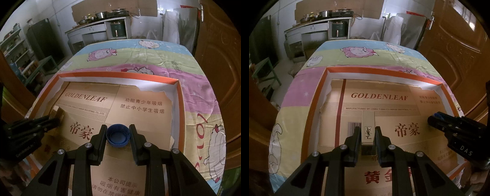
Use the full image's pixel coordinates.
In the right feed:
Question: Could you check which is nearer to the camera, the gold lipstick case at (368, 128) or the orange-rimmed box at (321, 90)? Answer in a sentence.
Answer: Between the gold lipstick case at (368, 128) and the orange-rimmed box at (321, 90), the lens is nearest to the gold lipstick case.

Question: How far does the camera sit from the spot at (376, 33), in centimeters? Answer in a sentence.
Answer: From where the picture was taken, the spot at (376, 33) is about 92.1 cm away.

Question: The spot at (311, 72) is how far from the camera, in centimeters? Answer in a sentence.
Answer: From where the picture was taken, the spot at (311, 72) is about 19.4 cm away.

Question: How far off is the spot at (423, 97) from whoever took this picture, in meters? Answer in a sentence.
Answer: Looking through the camera, the spot at (423, 97) is about 0.190 m away.

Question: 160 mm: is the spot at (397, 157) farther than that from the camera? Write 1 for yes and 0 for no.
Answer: 0

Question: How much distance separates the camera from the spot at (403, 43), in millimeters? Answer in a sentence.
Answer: Relative to the camera, the spot at (403, 43) sits at a depth of 1168 mm.

